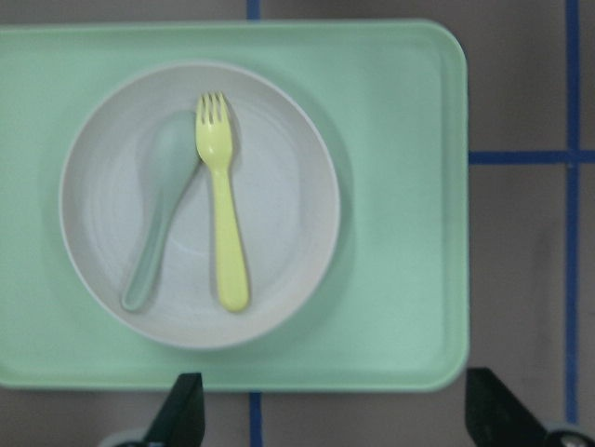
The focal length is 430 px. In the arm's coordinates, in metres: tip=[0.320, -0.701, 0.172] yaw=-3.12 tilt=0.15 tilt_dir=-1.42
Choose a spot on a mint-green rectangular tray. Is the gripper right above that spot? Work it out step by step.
Mint-green rectangular tray: at (381, 86)
Going straight down, the gripper lands at: (322, 310)
Error right in the image ≈ 0.048 m
Error up in the image ≈ 0.166 m
Image right, in the arm's axes = (cos(yaw), sin(yaw)) = (cos(-3.12), sin(-3.12)) = (-1.000, -0.022)
Image up, in the arm's axes = (-sin(yaw), cos(yaw)) = (0.022, -1.000)
Move = error right * image right + error up * image up = 0.048 * (-1.000, -0.022) + 0.166 * (0.022, -1.000) = (-0.044, -0.167) m
New position = tip + move = (0.320, -0.701) + (-0.044, -0.167) = (0.276, -0.868) m
Distance to move = sqrt((-0.044)^2 + (-0.167)^2) = 0.173 m
Lined up (within 0.02 m)? 0.173 >= 0.02, so no
